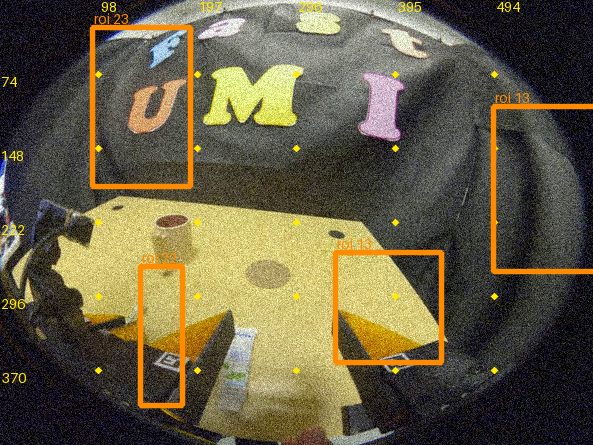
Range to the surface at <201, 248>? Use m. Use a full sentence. The range from the camera to the surface at <201, 248> is 0.425 meters.
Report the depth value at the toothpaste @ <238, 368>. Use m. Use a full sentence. The toothpaste @ <238, 368> appears at a camera distance of 0.173 meters.
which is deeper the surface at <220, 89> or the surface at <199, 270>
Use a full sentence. Measured from the camera, the farther of the surface at <220, 89> and the surface at <199, 270> is the surface at <220, 89>.
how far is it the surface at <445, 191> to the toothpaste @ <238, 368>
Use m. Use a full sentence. The surface at <445, 191> and the toothpaste @ <238, 368> sit about 0.882 meters from each other.
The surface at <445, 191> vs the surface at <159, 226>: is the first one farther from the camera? yes
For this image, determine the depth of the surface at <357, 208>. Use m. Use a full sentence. From where the picture was taken, the surface at <357, 208> is about 0.717 meters away.
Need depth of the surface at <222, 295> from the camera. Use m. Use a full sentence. In this image, the depth of the surface at <222, 295> is roughly 0.307 meters.
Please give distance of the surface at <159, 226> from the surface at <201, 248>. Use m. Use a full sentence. The 3D distance between the surface at <159, 226> and the surface at <201, 248> comes to 0.137 meters.
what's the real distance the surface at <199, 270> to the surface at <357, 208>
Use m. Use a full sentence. The surface at <199, 270> and the surface at <357, 208> sit about 0.584 meters from each other.
